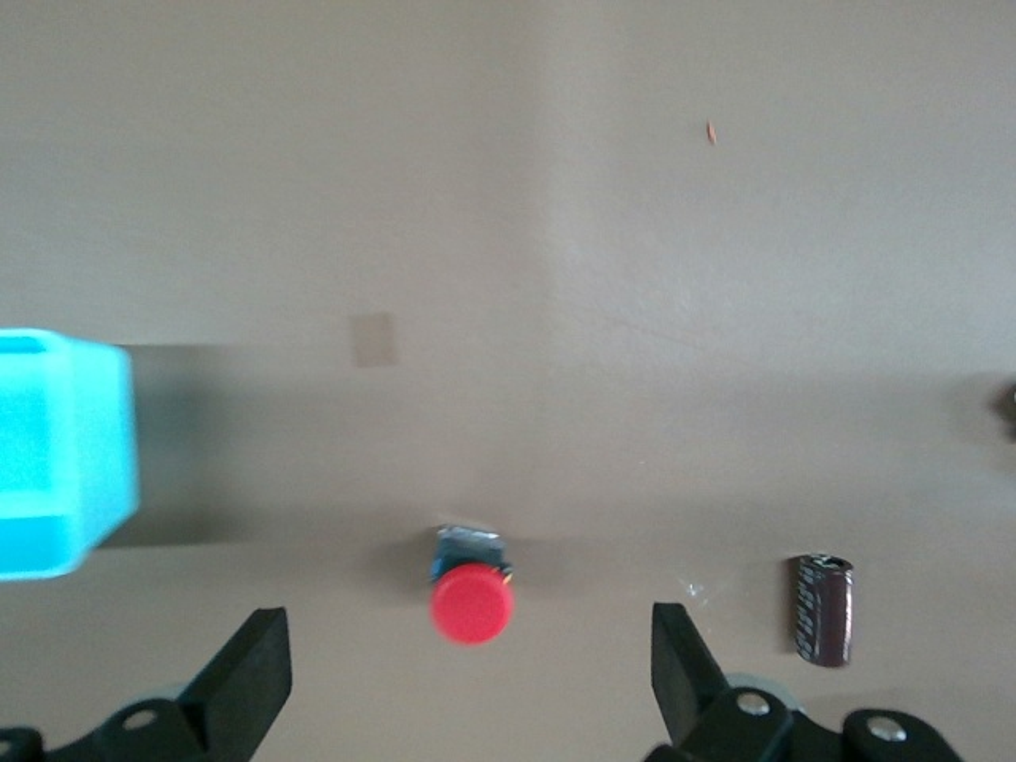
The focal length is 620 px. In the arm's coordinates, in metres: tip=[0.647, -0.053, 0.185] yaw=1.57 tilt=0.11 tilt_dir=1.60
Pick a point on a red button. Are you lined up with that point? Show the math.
Red button: pixel (473, 605)
Where the gripper would land: (457, 468)
Offset right in the image ≈ 0.005 m
Offset up in the image ≈ -0.051 m
Image right, in the arm's axes = (cos(yaw), sin(yaw)) = (cos(1.57), sin(1.57)) = (0.001, 1.000)
Image up, in the arm's axes = (-sin(yaw), cos(yaw)) = (-1.000, 0.001)
Move = offset right * image right + offset up * image up = 0.005 * (0.001, 1.000) + (-0.051) * (-1.000, 0.001) = (0.051, 0.005) m
New position = tip + move = (0.647, -0.053) + (0.051, 0.005) = (0.698, -0.048) m
Distance to move = sqrt(0.051^2 + 0.005^2) = 0.051 m
Lined up (within 0.02 m)? 0.051 >= 0.02, so no
